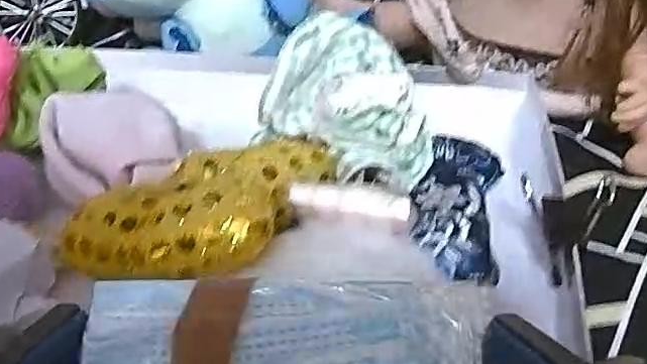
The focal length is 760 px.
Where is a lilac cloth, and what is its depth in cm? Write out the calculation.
Pixel: (103, 142)
Edge pixels: (43, 158), (169, 112)
Size in the image = √((169 − 43)² + (158 − 112)²) = 134 px
True size ≈ 5.7 cm
Distance from the camera = focal length × true size ÷ size in the image = 760 × 5.7 ÷ 134 = 32.3 cm
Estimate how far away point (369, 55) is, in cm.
32.1
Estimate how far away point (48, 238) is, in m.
0.28
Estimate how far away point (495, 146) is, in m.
0.37
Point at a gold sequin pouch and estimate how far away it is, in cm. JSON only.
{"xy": [185, 224], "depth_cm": 22.5}
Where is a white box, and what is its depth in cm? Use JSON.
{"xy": [539, 142], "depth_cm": 33.7}
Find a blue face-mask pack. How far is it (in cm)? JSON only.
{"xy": [285, 351], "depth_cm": 12.4}
